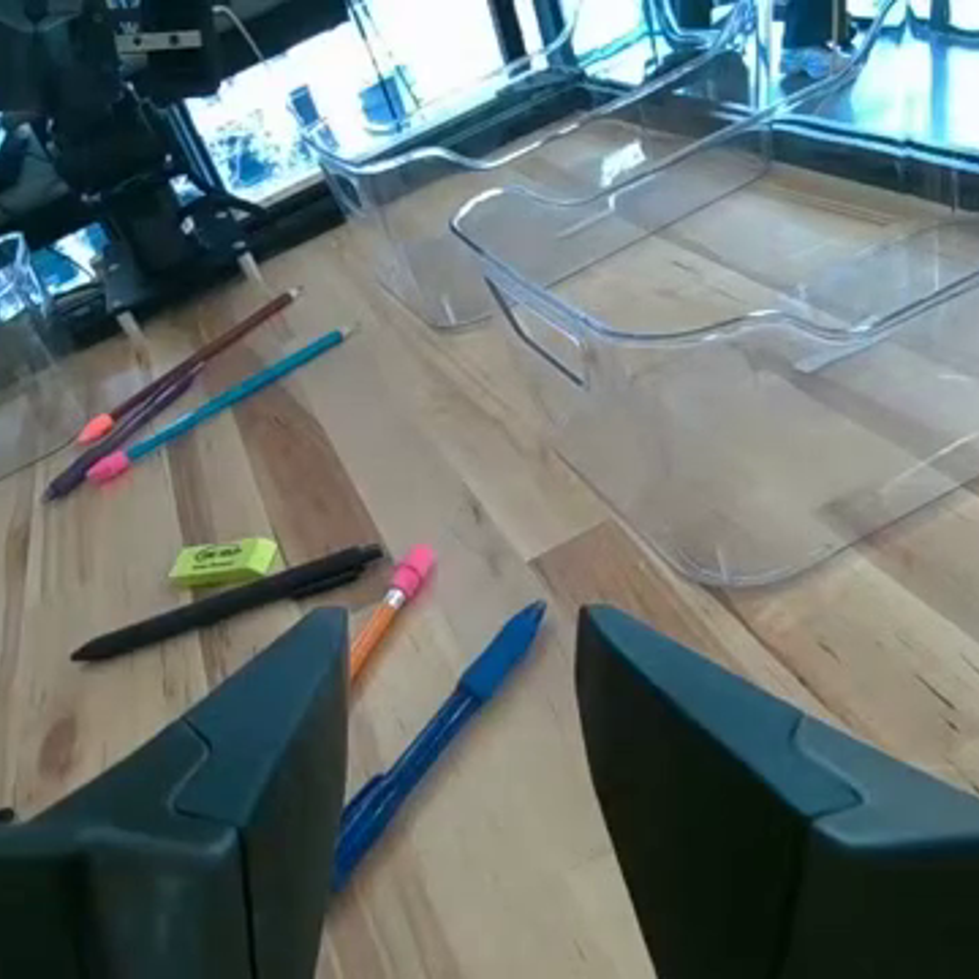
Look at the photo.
1. Someone says the green eraser at <237, 561> is nearer to the camera than the blue pen at <376, 803>. Are they right?
No
2. Which way do you tap the green eraser at <237, 561>, left or right in this view, to close the gap between it and the orange pencil at <417, 561>?
Right
3. Reading the scene right to left like a line of text, which comes first, the green eraser at <237, 561> or the orange pencil at <417, 561>?
The orange pencil
